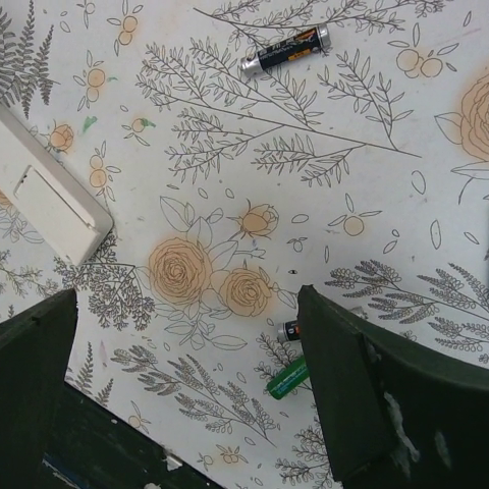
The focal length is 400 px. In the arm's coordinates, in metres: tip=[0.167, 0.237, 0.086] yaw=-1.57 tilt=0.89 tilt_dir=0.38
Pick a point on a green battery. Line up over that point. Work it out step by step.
Green battery: at (295, 372)
Going straight down, the gripper lands at: (246, 276)
Gap right in the picture ≈ 0.028 m
Gap up in the picture ≈ -0.047 m
Picture right, in the arm's axes = (cos(yaw), sin(yaw)) = (cos(-1.57), sin(-1.57)) = (0.001, -1.000)
Picture up, in the arm's axes = (-sin(yaw), cos(yaw)) = (1.000, 0.001)
Move = gap right * picture right + gap up * picture up = 0.028 * (0.001, -1.000) + (-0.047) * (1.000, 0.001) = (-0.047, -0.028) m
Goal = tip + move = (0.167, 0.237) + (-0.047, -0.028) = (0.120, 0.209) m
Distance to move = sqrt((-0.047)^2 + (-0.028)^2) = 0.055 m
Lined up before moving (within 0.02 m)? 0.055 >= 0.02, so no
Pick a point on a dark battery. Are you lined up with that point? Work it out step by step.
Dark battery: at (314, 40)
Going straight down, the gripper lands at: (246, 276)
Gap right in the picture ≈ 0.035 m
Gap up in the picture ≈ 0.113 m
Picture right, in the arm's axes = (cos(yaw), sin(yaw)) = (cos(-1.57), sin(-1.57)) = (0.001, -1.000)
Picture up, in the arm's axes = (-sin(yaw), cos(yaw)) = (1.000, 0.001)
Move = gap right * picture right + gap up * picture up = 0.035 * (0.001, -1.000) + 0.113 * (1.000, 0.001) = (0.113, -0.035) m
Goal = tip + move = (0.167, 0.237) + (0.113, -0.035) = (0.280, 0.202) m
Distance to move = sqrt(0.113^2 + (-0.035)^2) = 0.118 m
Lined up (within 0.02 m)? 0.118 >= 0.02, so no
